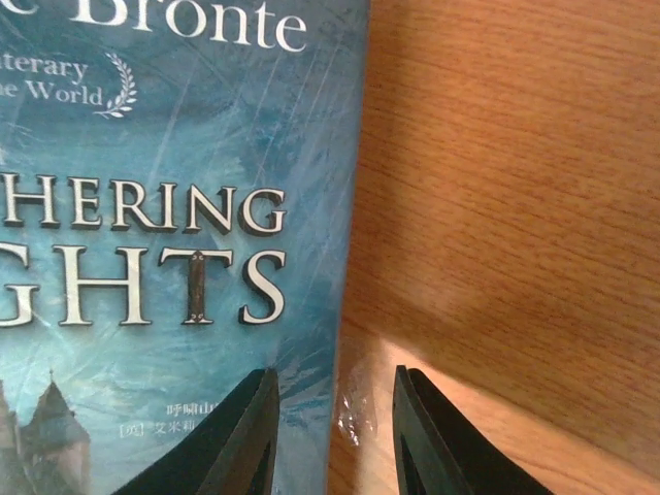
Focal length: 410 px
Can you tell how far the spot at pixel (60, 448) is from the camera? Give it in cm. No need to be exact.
Approximately 9 centimetres

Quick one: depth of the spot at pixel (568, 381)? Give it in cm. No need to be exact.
Approximately 9 centimetres

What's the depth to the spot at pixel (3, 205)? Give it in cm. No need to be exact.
Approximately 8 centimetres

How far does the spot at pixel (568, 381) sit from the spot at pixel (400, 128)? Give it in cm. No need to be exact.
Approximately 7 centimetres

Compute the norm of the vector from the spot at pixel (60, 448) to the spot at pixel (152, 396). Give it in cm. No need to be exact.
Approximately 2 centimetres

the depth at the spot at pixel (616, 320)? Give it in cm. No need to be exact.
Approximately 8 centimetres

